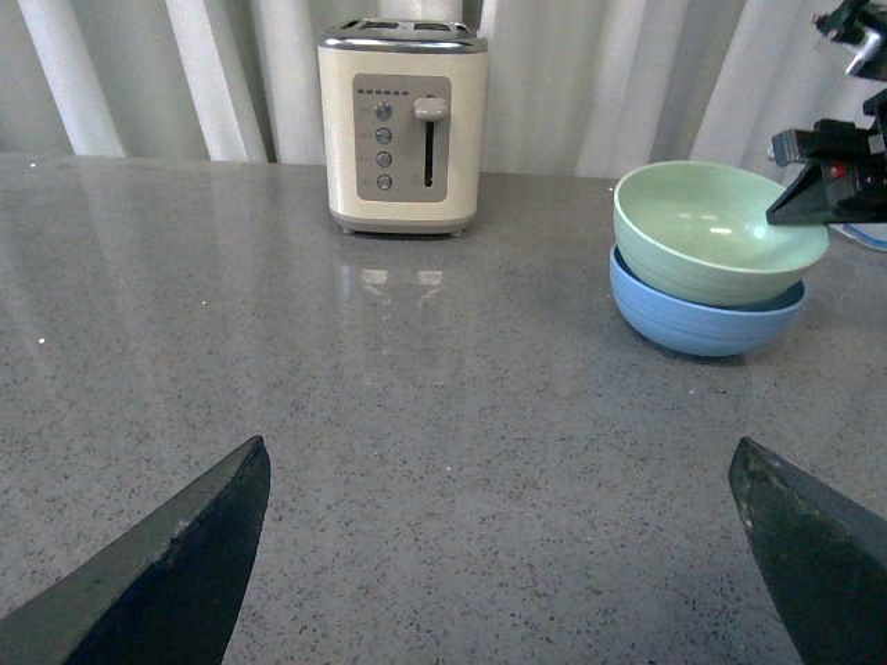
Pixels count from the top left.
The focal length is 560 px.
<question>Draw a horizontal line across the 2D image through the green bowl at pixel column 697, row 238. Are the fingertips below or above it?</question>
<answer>Below.</answer>
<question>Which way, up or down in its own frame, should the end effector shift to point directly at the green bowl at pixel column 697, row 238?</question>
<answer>Down.</answer>
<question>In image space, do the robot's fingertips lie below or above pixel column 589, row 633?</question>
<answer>Above.</answer>
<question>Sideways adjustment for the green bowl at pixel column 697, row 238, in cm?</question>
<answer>Right: 20.0 centimetres.</answer>
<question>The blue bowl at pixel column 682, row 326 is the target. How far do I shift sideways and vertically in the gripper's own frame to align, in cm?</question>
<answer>Right: 15.5 centimetres; down: 11.0 centimetres.</answer>
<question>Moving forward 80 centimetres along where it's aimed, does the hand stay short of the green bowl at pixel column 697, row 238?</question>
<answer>No.</answer>
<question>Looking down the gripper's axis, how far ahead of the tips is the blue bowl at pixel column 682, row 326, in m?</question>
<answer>0.252 metres.</answer>
